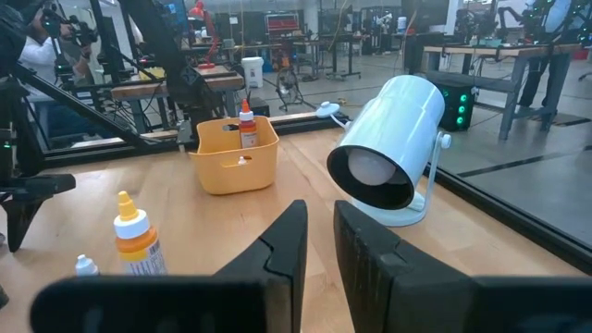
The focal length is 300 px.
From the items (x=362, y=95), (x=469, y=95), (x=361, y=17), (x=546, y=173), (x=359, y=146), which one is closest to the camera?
(x=359, y=146)

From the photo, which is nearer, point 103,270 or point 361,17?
point 103,270

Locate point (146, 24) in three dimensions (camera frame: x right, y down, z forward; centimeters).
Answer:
(-27.5, -26.1, 55.5)

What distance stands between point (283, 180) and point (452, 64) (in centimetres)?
368.9

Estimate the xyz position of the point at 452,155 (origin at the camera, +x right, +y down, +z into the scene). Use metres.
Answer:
(1.277, -0.076, 2.426)

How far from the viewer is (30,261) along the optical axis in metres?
0.354

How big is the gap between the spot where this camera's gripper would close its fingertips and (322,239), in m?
0.266

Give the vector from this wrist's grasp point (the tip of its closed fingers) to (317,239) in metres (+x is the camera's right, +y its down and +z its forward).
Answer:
(0.017, 0.071, 0.256)

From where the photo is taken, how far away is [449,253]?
0.330 meters

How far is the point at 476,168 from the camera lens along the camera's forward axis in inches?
85.92

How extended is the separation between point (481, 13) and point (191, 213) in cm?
335.6

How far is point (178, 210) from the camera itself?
44.4cm

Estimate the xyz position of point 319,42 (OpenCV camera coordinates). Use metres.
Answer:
(0.337, -1.675, 4.094)

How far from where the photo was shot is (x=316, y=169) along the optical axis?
0.548 meters

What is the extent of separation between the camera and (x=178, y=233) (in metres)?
0.392

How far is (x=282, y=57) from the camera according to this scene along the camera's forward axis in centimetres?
401.7

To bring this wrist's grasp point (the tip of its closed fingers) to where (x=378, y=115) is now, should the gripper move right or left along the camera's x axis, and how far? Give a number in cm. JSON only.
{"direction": "right", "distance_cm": 8.8}

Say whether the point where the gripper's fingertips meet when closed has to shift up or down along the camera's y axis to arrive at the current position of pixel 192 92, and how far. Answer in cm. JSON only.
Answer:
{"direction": "up", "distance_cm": 17.2}

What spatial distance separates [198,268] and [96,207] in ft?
0.824

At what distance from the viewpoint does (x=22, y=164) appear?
0.598 metres

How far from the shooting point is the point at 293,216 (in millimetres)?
87

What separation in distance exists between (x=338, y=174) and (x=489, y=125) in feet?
10.932

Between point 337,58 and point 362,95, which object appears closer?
point 362,95

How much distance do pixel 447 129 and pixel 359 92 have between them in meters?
1.236

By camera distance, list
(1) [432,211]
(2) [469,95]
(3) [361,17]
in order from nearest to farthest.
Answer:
(1) [432,211] → (2) [469,95] → (3) [361,17]

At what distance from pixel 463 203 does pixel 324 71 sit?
4047 millimetres

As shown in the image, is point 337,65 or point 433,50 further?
point 337,65
